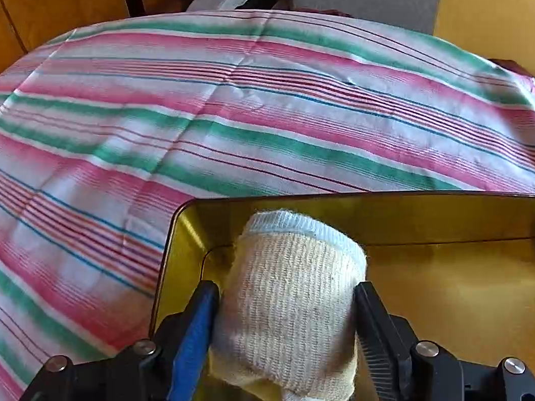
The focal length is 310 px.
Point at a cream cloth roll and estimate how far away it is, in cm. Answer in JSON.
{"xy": [281, 343], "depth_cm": 9.5}
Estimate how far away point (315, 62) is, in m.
0.263
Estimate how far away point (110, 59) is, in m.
0.296
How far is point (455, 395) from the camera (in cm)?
5.5
